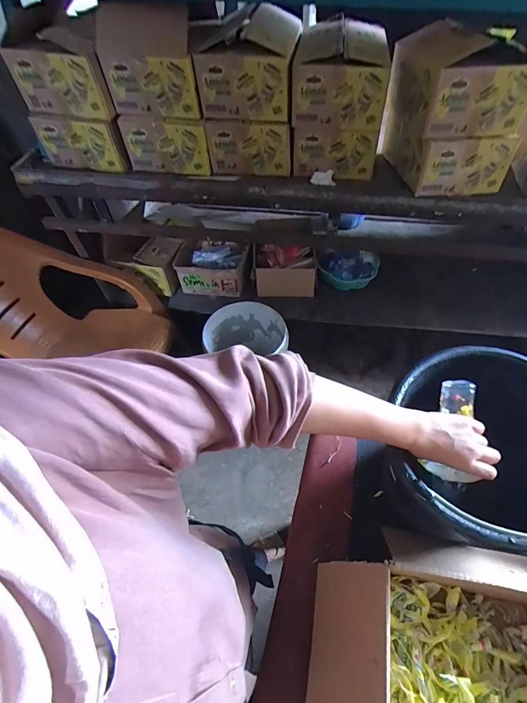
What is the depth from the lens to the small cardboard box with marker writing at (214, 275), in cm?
134.6
